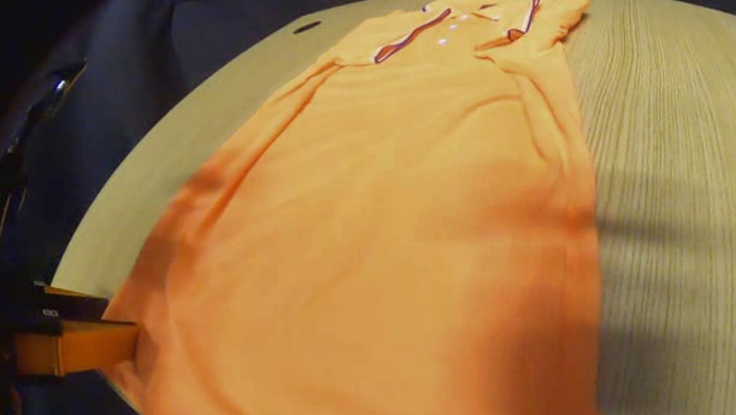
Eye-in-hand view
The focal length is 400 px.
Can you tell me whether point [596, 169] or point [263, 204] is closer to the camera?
Point [596, 169].
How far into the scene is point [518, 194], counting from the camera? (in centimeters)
18.0 cm from the camera.
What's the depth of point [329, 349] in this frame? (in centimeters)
Depth: 16.3 cm.
